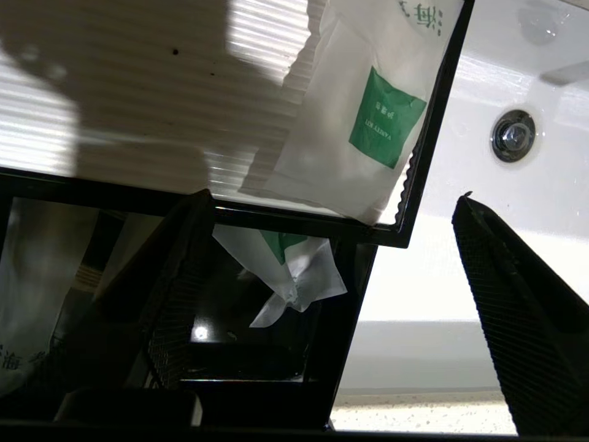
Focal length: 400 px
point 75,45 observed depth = 14 cm.
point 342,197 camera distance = 17 cm.
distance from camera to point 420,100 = 17 cm.
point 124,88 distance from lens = 15 cm.
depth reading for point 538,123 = 44 cm.
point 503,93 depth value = 41 cm.
